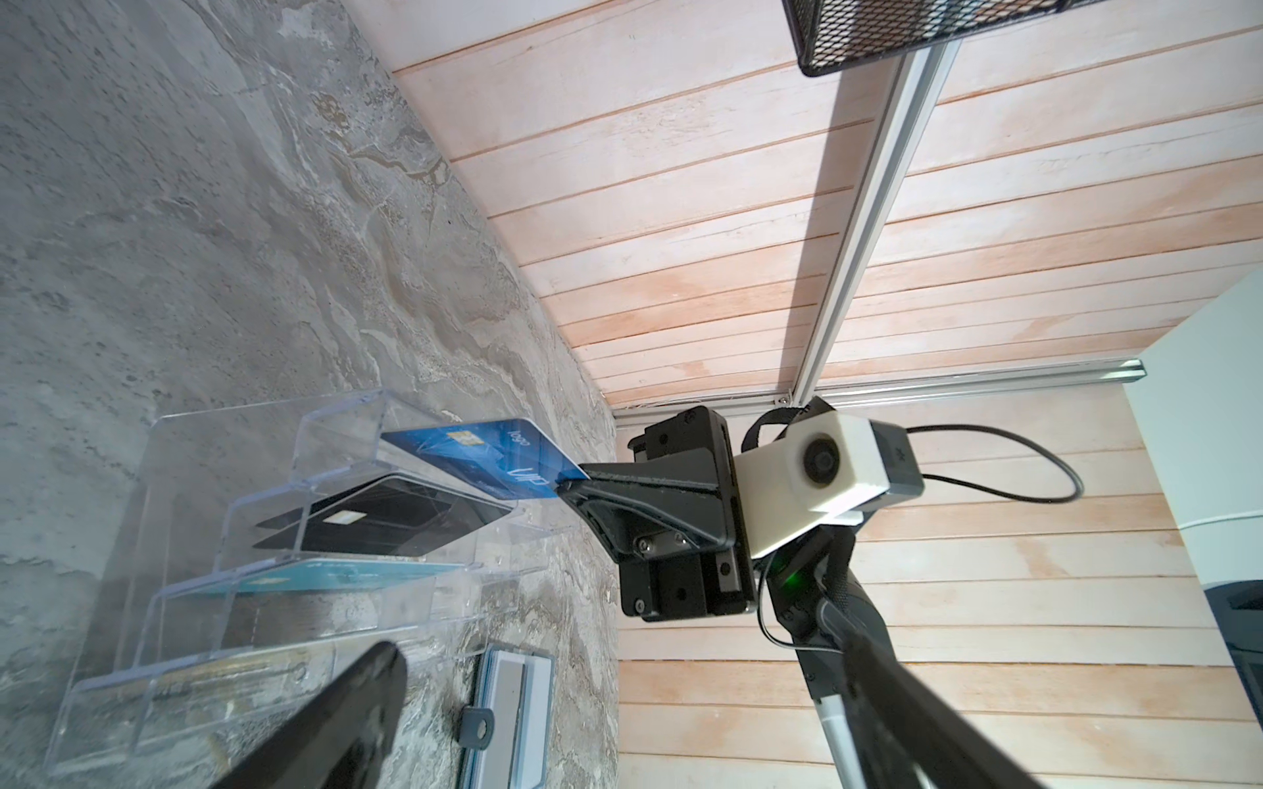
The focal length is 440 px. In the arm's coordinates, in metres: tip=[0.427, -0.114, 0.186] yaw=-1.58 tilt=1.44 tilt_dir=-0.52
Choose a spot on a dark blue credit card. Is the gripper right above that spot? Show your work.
Dark blue credit card: pixel (497, 455)
Where the gripper would land: (44, 683)
Error right in the picture ~ 0.024 m
Error up in the picture ~ 0.066 m
Picture right, in the arm's axes = (cos(yaw), sin(yaw)) = (cos(-1.58), sin(-1.58)) = (-0.009, -1.000)
Picture up, in the arm's axes = (-sin(yaw), cos(yaw)) = (1.000, -0.009)
Move = error right * picture right + error up * picture up = 0.024 * (-0.009, -1.000) + 0.066 * (1.000, -0.009) = (0.066, -0.025) m
Goal = tip + move = (0.427, -0.114) + (0.066, -0.025) = (0.493, -0.139) m
Distance to move = sqrt(0.066**2 + (-0.025)**2) = 0.071 m
Lined up (within 0.02 m)? 0.071 >= 0.02, so no
